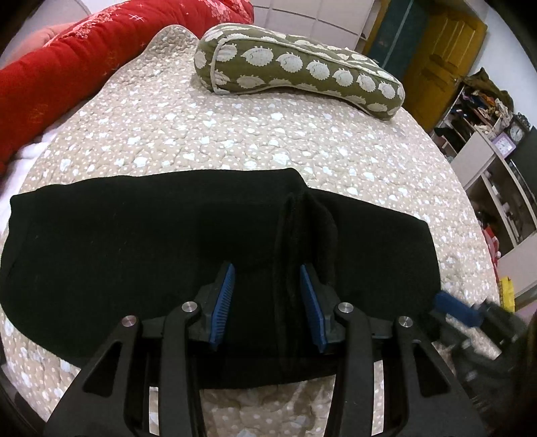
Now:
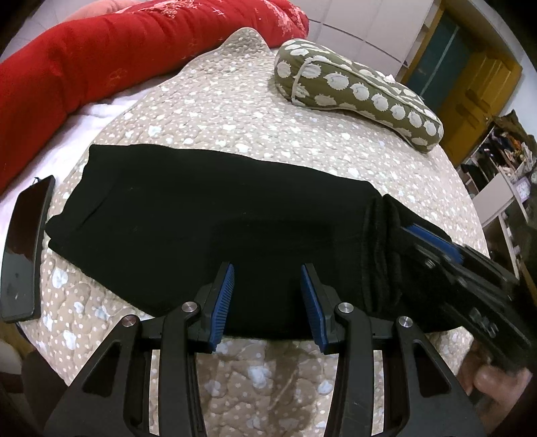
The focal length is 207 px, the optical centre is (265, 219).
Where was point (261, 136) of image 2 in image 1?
[165, 141]
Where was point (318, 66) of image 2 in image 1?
[233, 45]
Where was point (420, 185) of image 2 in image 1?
[381, 157]
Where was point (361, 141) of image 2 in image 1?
[299, 118]
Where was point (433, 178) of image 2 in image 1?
[398, 146]
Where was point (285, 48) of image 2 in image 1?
[204, 36]
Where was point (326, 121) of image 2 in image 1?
[253, 104]
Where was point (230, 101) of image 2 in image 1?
[144, 108]
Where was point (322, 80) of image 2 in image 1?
[240, 60]
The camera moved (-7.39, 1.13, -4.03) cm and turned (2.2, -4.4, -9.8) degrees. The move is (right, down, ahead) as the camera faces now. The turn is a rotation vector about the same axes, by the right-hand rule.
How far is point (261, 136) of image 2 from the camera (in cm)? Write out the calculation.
Same point in image 1: (165, 141)
Lens distortion: too large to triangulate
Depth by eye ≈ 24.7 cm
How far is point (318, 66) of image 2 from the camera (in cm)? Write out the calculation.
Same point in image 1: (233, 45)
Lens distortion: too large to triangulate
Depth by eye ≈ 26.5 cm
